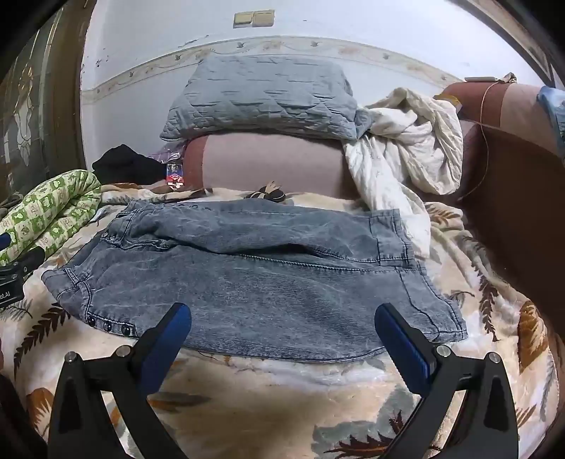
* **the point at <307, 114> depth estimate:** 510 millimetres.
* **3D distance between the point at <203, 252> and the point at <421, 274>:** 361 millimetres.
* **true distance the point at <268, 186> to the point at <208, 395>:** 458 millimetres.
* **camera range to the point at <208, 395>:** 154 millimetres.
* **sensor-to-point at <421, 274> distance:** 300 millimetres.
